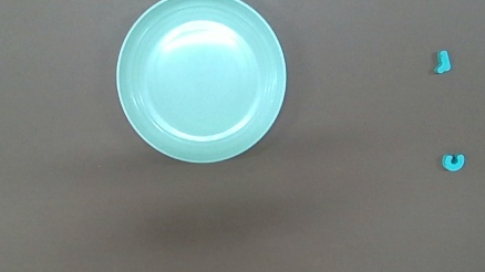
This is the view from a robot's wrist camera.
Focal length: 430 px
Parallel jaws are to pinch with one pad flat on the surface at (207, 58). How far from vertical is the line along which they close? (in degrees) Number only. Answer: 0
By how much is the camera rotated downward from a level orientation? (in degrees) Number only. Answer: 79
